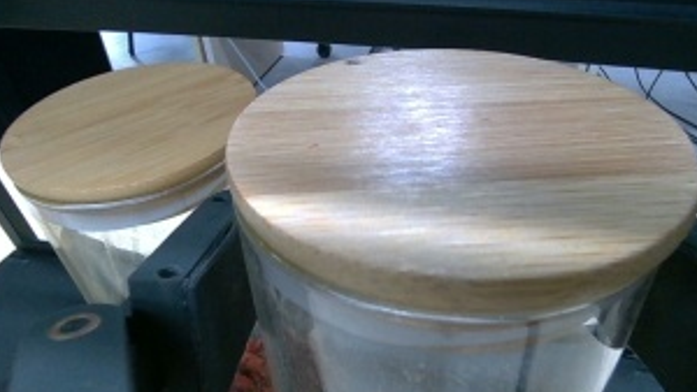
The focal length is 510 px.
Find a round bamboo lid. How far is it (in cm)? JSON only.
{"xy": [465, 182], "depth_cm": 6.0}
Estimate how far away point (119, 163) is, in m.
0.123
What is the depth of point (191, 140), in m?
0.130
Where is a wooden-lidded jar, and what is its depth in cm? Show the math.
Location: (112, 151)
Edge pixels: (44, 224), (253, 90)
Apparent size = sqrt((253 - 44)^2 + (224 - 90)^2) = 248 px
Real size: about 6.4 cm
Distance = focal length * real size / apparent size = 510 * 6.4 / 248 = 13.2 cm
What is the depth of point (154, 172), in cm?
12.1
